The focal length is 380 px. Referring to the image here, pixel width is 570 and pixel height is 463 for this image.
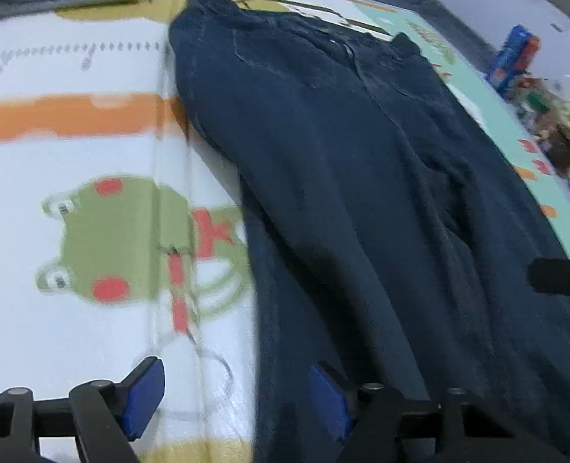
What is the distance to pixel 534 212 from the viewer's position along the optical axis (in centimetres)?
41.0

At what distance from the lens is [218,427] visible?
17.8 cm

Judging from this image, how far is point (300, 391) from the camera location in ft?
0.652

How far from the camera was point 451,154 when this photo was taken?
0.353 meters

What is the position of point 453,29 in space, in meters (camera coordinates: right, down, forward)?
(0.809, -0.962, 1.519)

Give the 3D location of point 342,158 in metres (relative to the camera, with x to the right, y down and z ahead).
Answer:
(0.048, -0.060, 0.312)

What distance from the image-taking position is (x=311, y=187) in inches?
10.02

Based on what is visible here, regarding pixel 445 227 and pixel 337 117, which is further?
pixel 337 117

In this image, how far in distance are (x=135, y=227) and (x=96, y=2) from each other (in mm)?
445

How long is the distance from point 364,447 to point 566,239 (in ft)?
1.660

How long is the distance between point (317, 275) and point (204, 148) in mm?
144

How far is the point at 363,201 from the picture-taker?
28.8cm

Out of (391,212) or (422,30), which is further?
(422,30)

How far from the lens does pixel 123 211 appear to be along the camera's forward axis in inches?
9.66

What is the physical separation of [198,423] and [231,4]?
517 millimetres

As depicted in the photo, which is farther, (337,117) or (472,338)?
(337,117)

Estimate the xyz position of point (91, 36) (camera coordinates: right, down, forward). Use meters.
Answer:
(-0.231, -0.254, 0.397)

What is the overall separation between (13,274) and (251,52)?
1.095 ft

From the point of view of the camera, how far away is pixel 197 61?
358 millimetres

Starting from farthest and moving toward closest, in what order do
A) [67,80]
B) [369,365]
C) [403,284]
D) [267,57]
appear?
[267,57] > [67,80] > [403,284] > [369,365]

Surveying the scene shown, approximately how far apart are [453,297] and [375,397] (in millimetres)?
181

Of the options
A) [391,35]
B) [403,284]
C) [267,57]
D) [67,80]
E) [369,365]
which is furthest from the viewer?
[391,35]

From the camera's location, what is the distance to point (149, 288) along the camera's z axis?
0.216 m
